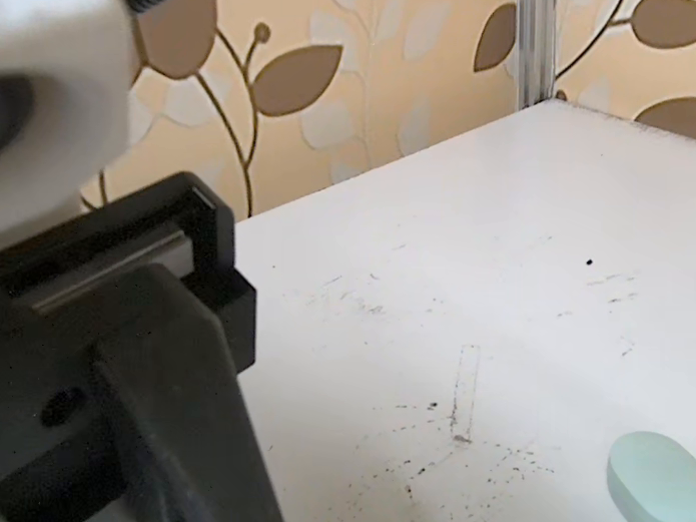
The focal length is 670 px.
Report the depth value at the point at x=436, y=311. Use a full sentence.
The point at x=436, y=311 appears at a camera distance of 19.1 in.

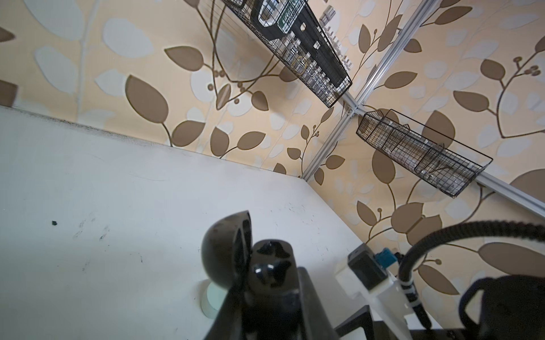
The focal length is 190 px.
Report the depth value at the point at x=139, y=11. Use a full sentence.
The point at x=139, y=11 appears at a camera distance of 14.5 in.

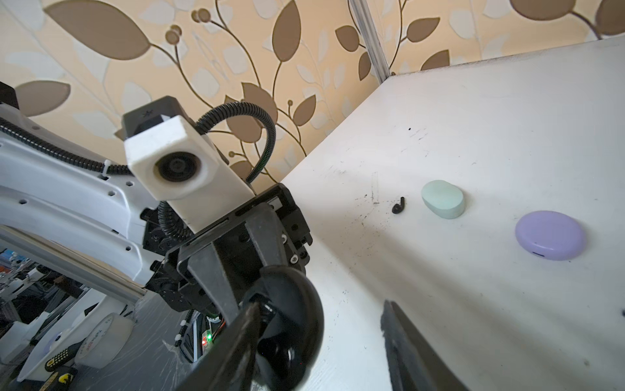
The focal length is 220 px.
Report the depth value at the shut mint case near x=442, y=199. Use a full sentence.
The shut mint case near x=442, y=199 appears at a camera distance of 11.8 in.

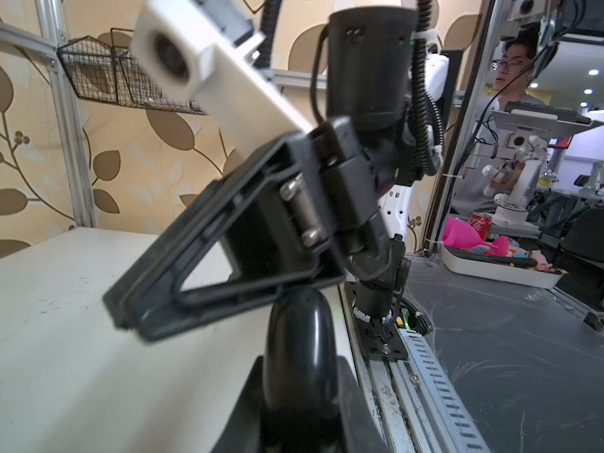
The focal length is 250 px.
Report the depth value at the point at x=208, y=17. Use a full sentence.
The point at x=208, y=17 appears at a camera distance of 4.4 in.

